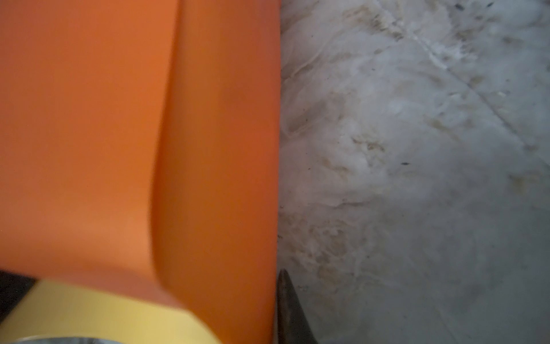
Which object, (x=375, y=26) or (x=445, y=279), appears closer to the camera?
(x=445, y=279)

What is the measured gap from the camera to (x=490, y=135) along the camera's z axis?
0.090 meters

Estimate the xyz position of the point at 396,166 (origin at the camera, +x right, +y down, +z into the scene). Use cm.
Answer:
(6.3, -0.2, 9.6)

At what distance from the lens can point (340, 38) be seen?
0.111 m

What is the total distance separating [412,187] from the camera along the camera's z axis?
94 mm

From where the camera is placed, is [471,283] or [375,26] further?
[375,26]

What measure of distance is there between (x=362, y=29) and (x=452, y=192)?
9.2 centimetres

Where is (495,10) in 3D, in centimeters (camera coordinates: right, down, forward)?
(11.3, -7.5, 9.7)

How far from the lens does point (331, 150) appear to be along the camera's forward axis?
4.07 inches

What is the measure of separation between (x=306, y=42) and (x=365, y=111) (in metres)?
0.052

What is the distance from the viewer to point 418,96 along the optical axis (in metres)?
0.099

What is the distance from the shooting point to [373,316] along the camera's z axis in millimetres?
90

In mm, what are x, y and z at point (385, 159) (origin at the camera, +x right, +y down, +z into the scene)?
(58, -5, 98)

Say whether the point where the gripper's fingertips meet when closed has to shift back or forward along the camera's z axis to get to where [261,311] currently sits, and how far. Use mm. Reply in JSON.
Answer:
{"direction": "back", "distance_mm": 30}

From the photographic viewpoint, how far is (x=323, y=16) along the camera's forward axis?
0.114m

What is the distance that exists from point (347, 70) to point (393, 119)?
0.035m

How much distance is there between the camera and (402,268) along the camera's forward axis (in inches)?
3.55

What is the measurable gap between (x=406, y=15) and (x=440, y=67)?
33 mm

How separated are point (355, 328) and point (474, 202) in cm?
7.8

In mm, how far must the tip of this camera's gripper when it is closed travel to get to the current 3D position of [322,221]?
37

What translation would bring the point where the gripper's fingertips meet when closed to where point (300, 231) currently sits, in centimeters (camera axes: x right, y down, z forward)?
(1.5, -2.1, 0.6)

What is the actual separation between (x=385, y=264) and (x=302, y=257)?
3.9 centimetres

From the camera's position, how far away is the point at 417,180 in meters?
0.094
